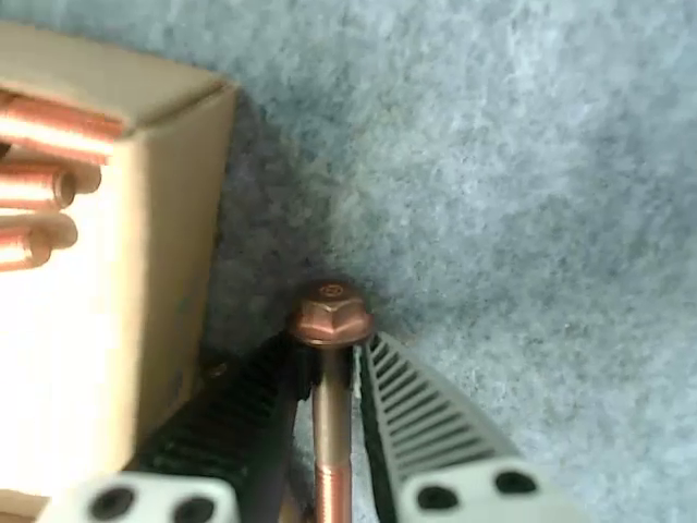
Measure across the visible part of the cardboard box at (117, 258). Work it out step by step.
Actual span ~ 7.4 cm
Edge pixels: (117, 49), (117, 469)
Span in the image = 469 - 49 = 420 px
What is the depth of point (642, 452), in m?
0.149
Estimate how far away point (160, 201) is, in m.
0.066
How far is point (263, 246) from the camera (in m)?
0.119
